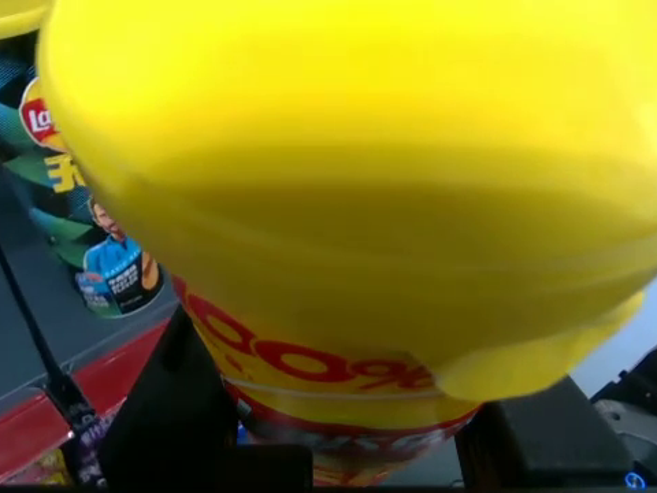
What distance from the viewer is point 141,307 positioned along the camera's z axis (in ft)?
1.054

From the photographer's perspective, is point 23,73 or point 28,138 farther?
point 28,138

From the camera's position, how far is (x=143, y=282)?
0.311 m

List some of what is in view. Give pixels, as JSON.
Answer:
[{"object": "held chip canister", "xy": [385, 204]}]

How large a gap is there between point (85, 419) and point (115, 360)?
0.045m

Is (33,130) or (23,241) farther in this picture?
(23,241)

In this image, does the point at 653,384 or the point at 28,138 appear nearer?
the point at 28,138

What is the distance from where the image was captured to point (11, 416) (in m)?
0.267

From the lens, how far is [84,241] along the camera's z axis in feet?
0.869

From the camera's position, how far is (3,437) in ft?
0.872

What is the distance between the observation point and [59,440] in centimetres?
28.5

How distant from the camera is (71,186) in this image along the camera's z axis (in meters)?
0.240

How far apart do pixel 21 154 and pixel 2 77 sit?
0.041 m

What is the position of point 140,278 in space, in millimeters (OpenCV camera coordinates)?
(-132, 23, 308)

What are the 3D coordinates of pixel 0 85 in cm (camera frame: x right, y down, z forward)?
(-14.7, -7.2, 19.4)

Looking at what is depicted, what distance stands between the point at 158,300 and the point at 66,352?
69mm

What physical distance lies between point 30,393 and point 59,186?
0.461 feet

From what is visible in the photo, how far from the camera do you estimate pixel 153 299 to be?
32.7 cm
